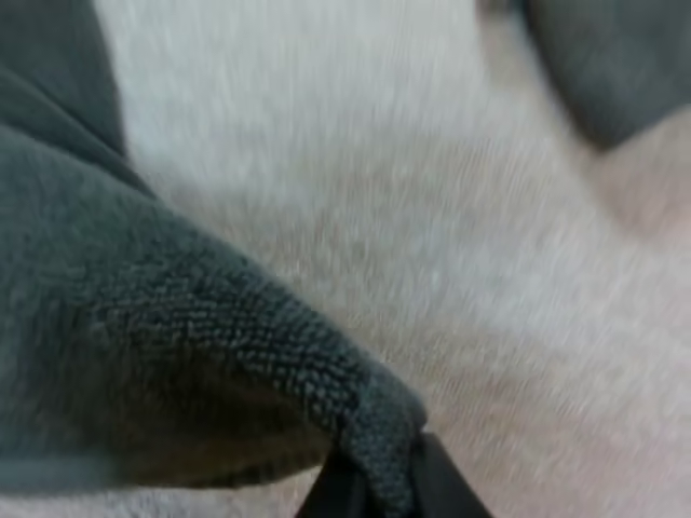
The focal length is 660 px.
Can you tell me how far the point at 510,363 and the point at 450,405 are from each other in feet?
0.122

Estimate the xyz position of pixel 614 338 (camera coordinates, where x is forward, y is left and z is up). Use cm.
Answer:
(33.9, -13.4, -3.5)

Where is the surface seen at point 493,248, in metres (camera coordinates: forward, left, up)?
(0.329, -0.070, 0.010)

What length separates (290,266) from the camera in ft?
1.005

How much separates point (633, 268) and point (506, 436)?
0.366ft

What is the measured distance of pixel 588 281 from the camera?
13.34 inches

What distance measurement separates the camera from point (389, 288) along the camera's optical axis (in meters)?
0.315

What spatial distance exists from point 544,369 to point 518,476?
0.053 metres

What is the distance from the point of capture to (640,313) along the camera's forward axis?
34.4 cm

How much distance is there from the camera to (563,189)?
1.120 feet

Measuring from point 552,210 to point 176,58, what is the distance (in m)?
0.198

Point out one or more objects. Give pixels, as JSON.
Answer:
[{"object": "towel", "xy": [185, 357]}]

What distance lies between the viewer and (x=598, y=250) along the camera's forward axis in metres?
0.342

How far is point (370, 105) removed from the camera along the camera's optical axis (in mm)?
323

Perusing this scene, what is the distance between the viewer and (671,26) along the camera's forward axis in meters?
0.320
